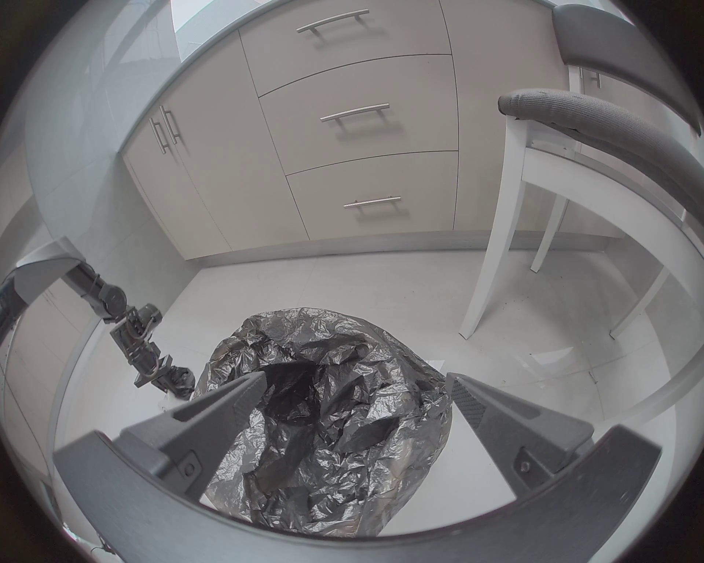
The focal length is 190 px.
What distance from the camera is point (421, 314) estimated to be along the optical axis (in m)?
0.464

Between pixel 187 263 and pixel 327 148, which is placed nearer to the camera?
pixel 327 148

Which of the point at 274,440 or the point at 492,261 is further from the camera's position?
the point at 492,261

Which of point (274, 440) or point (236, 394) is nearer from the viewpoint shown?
point (236, 394)

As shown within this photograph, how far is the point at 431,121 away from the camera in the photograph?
1.058 feet

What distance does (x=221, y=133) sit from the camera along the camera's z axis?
38.4 cm

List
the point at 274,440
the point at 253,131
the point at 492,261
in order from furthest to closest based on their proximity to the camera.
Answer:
the point at 253,131 > the point at 492,261 > the point at 274,440

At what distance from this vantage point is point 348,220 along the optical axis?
0.549m

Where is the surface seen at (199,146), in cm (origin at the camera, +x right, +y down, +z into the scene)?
(-47.5, -42.1, 40.8)

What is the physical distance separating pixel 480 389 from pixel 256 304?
680 millimetres

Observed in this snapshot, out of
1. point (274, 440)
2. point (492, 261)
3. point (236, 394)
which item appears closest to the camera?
point (236, 394)

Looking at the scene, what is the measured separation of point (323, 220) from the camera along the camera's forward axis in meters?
0.561

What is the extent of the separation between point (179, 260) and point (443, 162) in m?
1.229

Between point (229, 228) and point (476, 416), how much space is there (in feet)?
2.684

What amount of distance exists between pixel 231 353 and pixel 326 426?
14.2 cm

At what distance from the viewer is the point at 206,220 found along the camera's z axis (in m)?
0.619

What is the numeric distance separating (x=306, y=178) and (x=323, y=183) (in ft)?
0.166

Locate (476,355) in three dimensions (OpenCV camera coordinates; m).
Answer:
(0.272, 0.162, 0.356)

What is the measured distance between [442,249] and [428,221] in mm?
164

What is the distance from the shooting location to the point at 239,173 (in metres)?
0.473

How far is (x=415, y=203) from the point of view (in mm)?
475

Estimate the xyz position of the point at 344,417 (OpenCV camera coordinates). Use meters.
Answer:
(-0.008, 0.149, 0.182)

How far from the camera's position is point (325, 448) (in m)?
0.221
